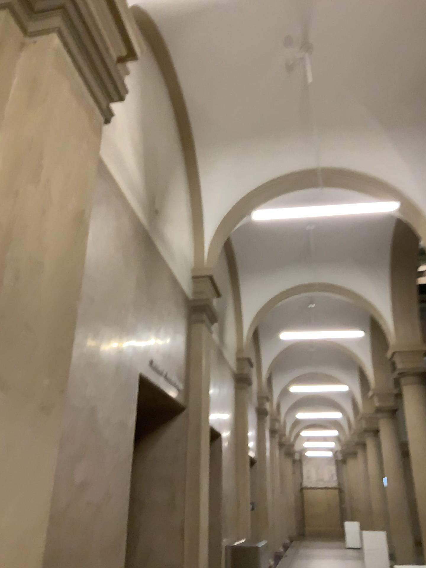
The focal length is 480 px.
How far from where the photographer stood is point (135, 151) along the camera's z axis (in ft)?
15.3

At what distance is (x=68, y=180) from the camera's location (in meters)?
2.56

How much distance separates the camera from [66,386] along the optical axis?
2838mm

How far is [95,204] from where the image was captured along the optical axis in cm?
381

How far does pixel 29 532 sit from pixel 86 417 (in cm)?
137

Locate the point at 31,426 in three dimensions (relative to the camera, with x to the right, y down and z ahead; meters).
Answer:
(-0.79, 0.62, 2.05)

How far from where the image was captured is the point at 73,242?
254 cm

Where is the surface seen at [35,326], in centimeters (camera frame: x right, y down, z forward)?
(-80, 20, 214)

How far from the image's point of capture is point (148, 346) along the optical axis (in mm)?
4652

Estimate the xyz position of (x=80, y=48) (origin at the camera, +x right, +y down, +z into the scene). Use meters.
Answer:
(-0.78, -1.37, 2.80)

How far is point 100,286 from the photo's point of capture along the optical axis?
3717 millimetres

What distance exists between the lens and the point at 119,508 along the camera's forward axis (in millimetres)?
3883

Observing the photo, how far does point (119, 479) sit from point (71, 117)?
2824 mm

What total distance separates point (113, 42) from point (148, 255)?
2174 mm

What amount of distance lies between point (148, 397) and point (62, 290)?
8.43ft

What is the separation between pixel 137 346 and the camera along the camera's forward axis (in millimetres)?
4406
